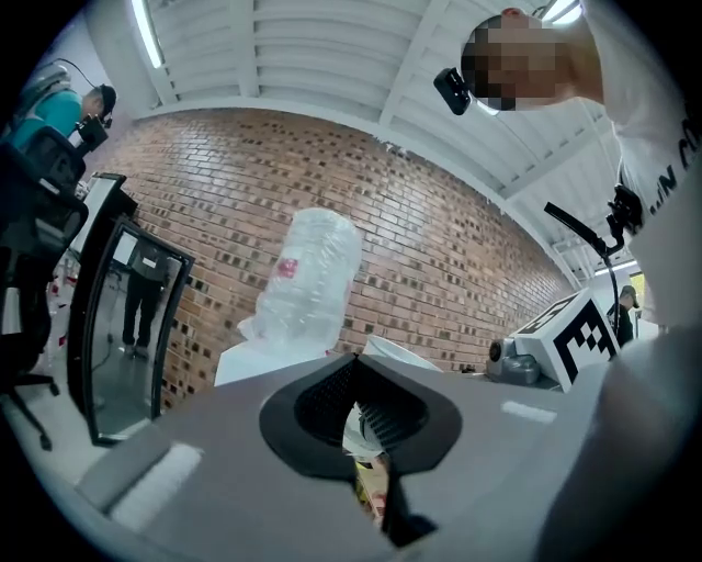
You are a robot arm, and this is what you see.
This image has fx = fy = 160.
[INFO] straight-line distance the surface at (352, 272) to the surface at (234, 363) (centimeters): 39.7
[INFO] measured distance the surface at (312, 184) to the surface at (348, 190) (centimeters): 21.8
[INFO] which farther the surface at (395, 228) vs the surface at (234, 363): surface at (395, 228)
